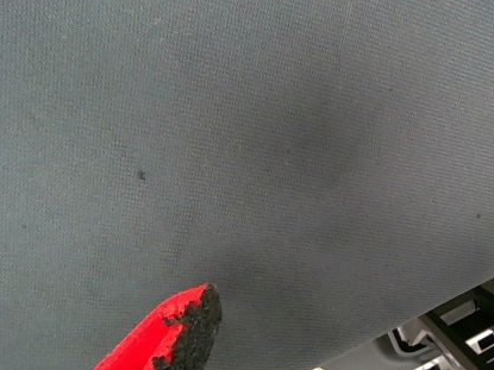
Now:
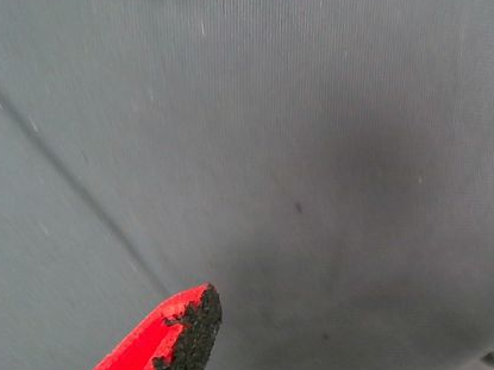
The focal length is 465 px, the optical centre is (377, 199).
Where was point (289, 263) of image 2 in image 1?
[125, 236]
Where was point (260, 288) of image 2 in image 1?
[86, 261]
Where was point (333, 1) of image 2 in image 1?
out of view
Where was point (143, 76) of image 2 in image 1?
out of view
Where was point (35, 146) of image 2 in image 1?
out of view
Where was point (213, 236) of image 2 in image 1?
[30, 194]
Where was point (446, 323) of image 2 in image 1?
[303, 318]
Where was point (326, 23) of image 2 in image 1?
out of view
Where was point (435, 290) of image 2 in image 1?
[293, 283]
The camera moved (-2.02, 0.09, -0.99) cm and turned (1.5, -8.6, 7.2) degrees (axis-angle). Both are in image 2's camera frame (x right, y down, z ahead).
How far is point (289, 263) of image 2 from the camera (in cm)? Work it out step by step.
Match in image 1: (125, 236)
Lens distortion: small
With the camera's turn undone = (125, 236) rotated by (-1.5, 8.6, -7.2) degrees = (215, 271)
Shift in x = 215 - 289 = -74 px
Pixels from centre = 215 - 377 = -162 px
Depth = (focal length * move right - pixels from centre * move ahead) / shift = (465 * (-2.02) - (-162) * (-0.99)) / (-74) = (-939.3 - 160.38) / (-74) = -1099.68 / (-74) = 14.9 cm
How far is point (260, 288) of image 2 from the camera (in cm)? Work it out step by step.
Match in image 1: (86, 261)
Lens distortion: small
With the camera's turn undone = (86, 261) rotated by (-1.5, 8.6, -7.2) degrees = (184, 298)
Shift in x = 184 - 260 = -76 px
Pixels from centre = 184 - 377 = -193 px
Depth = (focal length * move right - pixels from centre * move ahead) / shift = (465 * (-2.02) - (-193) * (-0.99)) / (-76) = (-939.3 - 191.07) / (-76) = -1130.37 / (-76) = 14.9 cm
